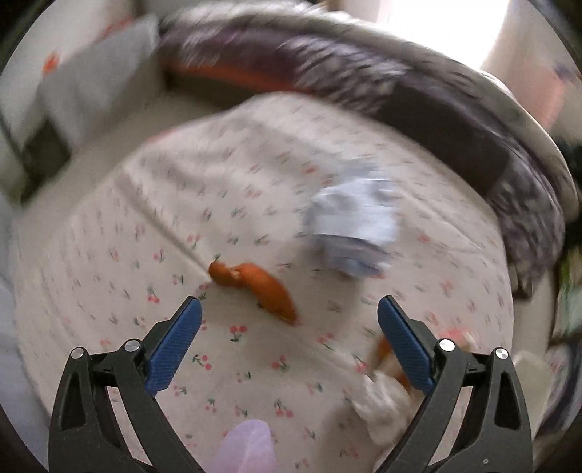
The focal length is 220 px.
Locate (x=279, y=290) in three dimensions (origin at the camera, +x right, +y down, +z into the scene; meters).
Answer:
(-0.010, 0.042, 0.179)

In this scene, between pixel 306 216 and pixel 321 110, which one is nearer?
pixel 306 216

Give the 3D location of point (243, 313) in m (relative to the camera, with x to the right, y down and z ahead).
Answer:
(-0.041, 0.065, 0.183)

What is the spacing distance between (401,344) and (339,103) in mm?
476

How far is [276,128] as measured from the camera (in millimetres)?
297

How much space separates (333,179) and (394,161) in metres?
0.106

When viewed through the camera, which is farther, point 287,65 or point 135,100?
point 135,100

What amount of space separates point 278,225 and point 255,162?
0.320ft

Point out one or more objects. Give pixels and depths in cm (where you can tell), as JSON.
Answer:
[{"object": "crumpled blue-white paper", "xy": [351, 233], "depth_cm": 15.8}, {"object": "white tissue wad", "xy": [382, 404]}, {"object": "orange peel", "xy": [255, 287], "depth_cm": 17.8}]

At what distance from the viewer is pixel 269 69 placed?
17.96 inches

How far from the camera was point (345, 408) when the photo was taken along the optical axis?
0.476 feet

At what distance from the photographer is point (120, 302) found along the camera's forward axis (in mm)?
173

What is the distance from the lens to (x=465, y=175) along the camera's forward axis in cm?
31.1

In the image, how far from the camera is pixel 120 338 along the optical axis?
0.155m

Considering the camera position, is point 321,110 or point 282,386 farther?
point 321,110

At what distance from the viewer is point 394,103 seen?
0.337 m

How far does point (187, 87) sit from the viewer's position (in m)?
0.806

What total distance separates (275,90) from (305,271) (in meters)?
0.510
